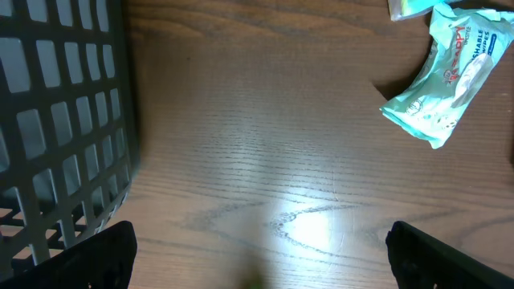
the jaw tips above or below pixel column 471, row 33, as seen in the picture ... below
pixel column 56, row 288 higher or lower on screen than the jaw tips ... lower
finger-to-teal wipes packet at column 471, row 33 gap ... 226 mm
